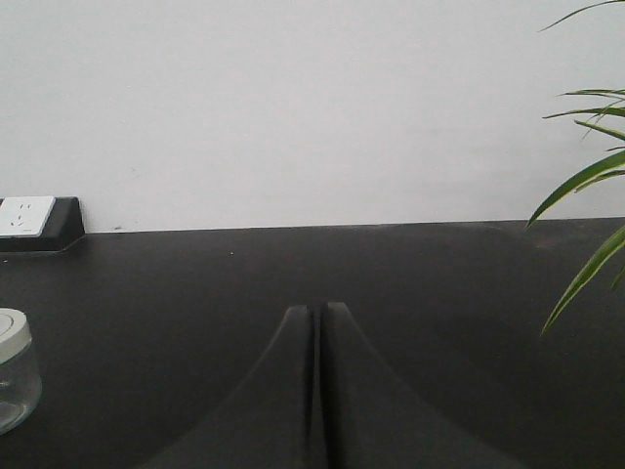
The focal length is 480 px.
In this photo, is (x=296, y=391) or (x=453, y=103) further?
(x=453, y=103)

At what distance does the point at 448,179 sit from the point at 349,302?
14.83 inches

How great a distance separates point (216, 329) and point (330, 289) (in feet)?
0.527

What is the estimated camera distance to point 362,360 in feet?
0.294

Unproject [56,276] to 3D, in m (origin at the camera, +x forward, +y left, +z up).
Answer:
(0.693, 0.367, -0.083)

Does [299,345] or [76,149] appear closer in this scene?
[299,345]

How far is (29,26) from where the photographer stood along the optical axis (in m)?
0.774

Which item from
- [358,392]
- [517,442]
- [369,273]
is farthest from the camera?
[369,273]

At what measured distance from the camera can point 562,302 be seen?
0.488 meters

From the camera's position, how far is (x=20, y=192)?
859 millimetres

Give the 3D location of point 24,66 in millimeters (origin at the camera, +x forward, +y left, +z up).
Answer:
(793, 472, 247)

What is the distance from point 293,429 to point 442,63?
817mm

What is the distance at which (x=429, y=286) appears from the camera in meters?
0.628

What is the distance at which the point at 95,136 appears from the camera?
0.830 m

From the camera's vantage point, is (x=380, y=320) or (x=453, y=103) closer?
(x=380, y=320)

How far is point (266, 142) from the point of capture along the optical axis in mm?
835

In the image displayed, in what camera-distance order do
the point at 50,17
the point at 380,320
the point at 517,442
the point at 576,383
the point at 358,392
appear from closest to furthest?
the point at 358,392 → the point at 517,442 → the point at 576,383 → the point at 380,320 → the point at 50,17

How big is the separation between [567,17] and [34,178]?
934 millimetres

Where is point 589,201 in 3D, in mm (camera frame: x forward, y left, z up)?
(896, -508, 30)

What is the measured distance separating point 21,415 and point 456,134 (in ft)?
2.390

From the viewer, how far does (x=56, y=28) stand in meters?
0.775

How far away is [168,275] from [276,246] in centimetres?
17.6

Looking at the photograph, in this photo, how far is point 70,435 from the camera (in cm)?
38.6
